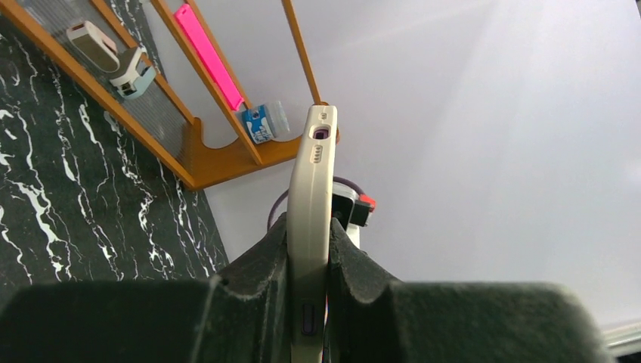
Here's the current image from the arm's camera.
### please estimate depth for point (65, 260)
A: 45.6 centimeters
B: 22.3 centimeters
C: 31.9 centimeters
D: 65.2 centimeters
C

### please estimate depth for point (515, 48)
A: 113.1 centimeters
B: 23.8 centimeters
C: 67.3 centimeters
D: 40.1 centimeters
C

### please estimate depth for point (387, 333)
A: 15.4 centimeters
B: 3.6 centimeters
C: 7.5 centimeters
D: 1.8 centimeters
B

### please estimate depth for point (517, 75)
A: 33.4 centimeters
B: 8.1 centimeters
C: 67.8 centimeters
D: 16.5 centimeters
C

### please estimate depth for point (38, 43)
A: 128.4 centimeters
B: 67.0 centimeters
C: 34.9 centimeters
C

### please estimate depth for point (115, 139)
A: 5.7 centimeters
B: 45.8 centimeters
C: 22.8 centimeters
D: 11.4 centimeters
B

### how far away is point (22, 343) from the camera in this shot
A: 3.0 centimeters
B: 4.8 centimeters
C: 7.6 centimeters
D: 1.9 centimeters
A

